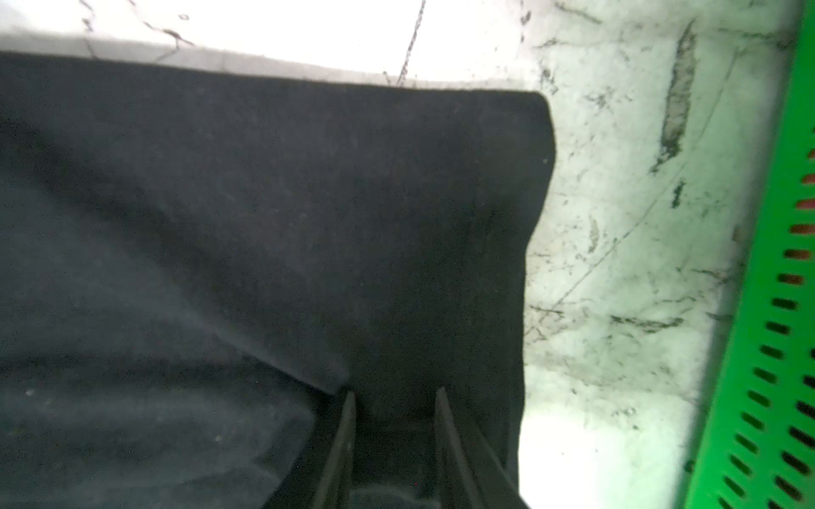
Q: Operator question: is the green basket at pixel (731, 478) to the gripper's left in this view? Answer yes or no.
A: No.
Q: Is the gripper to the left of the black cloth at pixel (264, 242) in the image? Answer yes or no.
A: No.
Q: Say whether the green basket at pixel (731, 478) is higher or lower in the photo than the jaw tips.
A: In the photo, the green basket at pixel (731, 478) appears lower than the jaw tips.
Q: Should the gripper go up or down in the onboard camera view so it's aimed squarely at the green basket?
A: Move down in the image.
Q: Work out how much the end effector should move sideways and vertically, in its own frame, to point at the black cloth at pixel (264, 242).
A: Go 1.6 inches left and 2.0 inches up.
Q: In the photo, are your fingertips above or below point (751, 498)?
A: In the photo, the fingertips are above point (751, 498).
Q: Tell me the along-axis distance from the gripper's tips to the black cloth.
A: Close to 0.6 inches.
